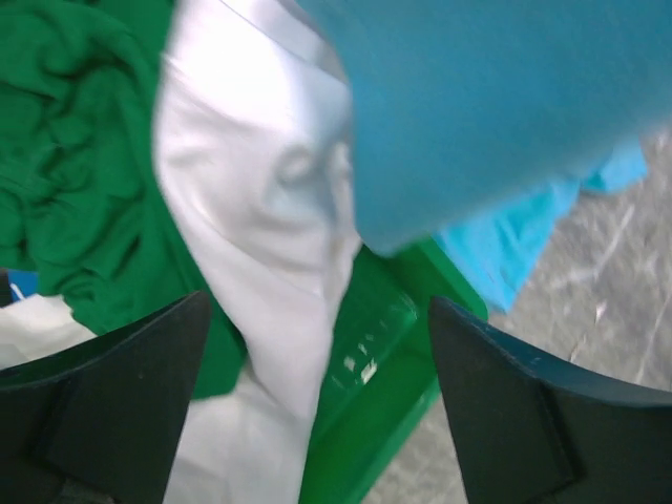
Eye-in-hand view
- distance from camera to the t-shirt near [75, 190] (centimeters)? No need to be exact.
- Roughly 19 cm
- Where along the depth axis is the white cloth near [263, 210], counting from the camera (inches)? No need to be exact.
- Roughly 5 in
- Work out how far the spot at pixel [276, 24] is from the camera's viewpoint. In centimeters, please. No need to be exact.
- Roughly 13 cm
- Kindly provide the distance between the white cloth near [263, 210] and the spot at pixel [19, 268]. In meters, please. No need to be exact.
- Roughly 0.15 m
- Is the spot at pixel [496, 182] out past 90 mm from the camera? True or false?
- True
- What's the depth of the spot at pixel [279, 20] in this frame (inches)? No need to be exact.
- Roughly 5 in
